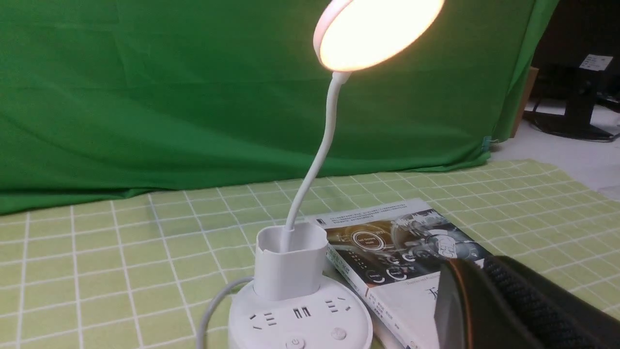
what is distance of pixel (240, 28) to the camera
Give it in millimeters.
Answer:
569 mm.
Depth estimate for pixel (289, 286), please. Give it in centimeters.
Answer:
41.2 cm.
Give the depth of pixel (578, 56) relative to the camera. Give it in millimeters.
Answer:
1060 mm.
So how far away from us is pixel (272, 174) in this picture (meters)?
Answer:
0.682 m.
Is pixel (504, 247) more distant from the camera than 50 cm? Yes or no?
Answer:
Yes.
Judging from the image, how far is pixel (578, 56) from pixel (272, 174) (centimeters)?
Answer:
85.0 cm.
